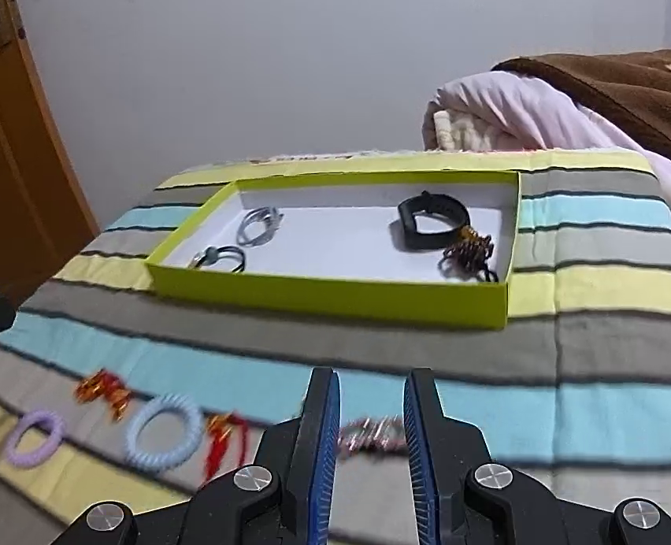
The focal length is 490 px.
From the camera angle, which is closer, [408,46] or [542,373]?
[542,373]

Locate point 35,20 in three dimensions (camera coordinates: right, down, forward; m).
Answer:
(-0.905, -0.735, 1.092)

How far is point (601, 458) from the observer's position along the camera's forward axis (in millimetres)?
190

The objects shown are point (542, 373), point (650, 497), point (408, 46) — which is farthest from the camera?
point (408, 46)

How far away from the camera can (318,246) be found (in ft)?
1.31

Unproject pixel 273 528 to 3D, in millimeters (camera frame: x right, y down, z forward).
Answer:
(-11, 42, 72)

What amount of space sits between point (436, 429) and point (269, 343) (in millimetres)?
232

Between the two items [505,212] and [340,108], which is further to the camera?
[340,108]

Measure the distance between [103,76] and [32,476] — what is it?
1307 millimetres

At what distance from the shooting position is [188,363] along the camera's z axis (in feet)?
1.04

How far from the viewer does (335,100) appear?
1393mm

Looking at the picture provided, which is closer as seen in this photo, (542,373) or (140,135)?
(542,373)

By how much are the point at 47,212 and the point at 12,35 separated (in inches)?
17.89

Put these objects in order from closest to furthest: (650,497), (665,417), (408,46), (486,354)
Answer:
(650,497)
(665,417)
(486,354)
(408,46)

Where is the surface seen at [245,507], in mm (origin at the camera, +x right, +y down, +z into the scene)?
(-15, 38, 72)

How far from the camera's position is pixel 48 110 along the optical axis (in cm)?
95.5

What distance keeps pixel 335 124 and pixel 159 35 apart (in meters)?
0.60

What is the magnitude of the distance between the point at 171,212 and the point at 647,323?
0.49m

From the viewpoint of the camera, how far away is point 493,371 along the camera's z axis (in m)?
0.25

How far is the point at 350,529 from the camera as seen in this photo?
0.20m

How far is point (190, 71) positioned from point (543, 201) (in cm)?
119.4

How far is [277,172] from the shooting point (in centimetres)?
55.8

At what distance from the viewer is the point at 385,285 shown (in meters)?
0.29
